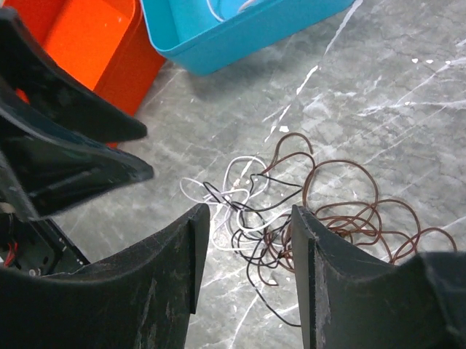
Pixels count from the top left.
Quick sanity check: is the orange tray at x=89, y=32 closer than 30 centimeters to the end effector tips? Reply YES or NO. NO
